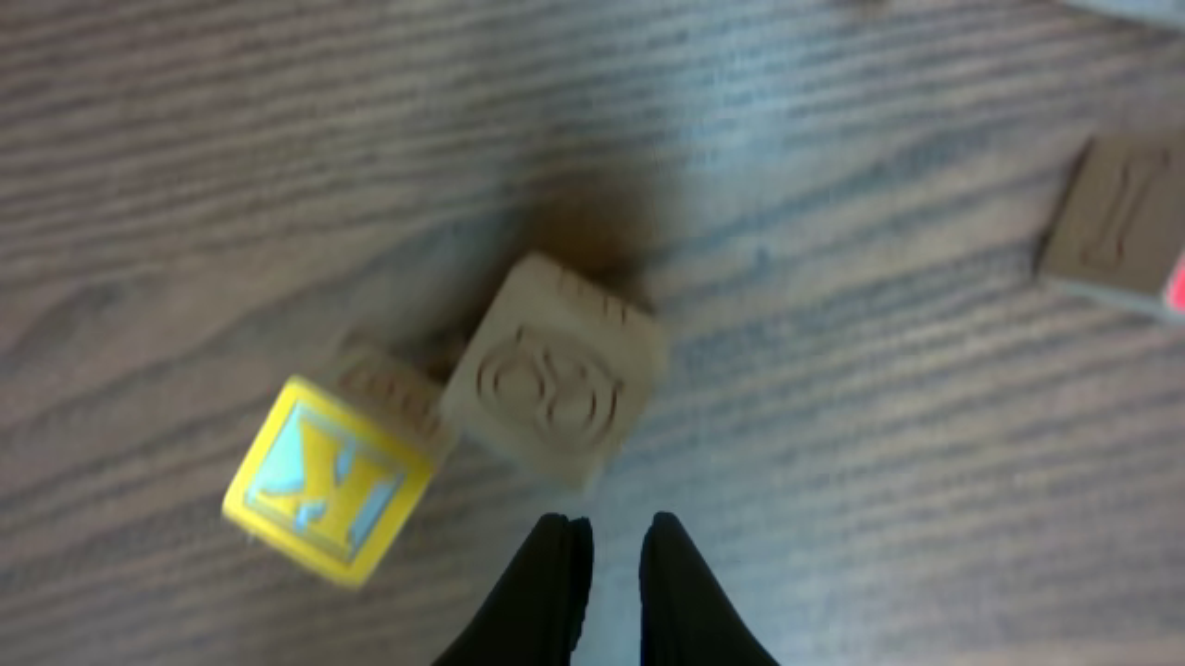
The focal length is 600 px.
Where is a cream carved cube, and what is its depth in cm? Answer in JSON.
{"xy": [558, 372], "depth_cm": 9.9}
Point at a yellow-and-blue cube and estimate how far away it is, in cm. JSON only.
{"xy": [330, 480], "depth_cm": 10.5}
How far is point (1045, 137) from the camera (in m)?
0.117
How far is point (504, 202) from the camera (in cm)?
12.4
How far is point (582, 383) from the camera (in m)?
0.099
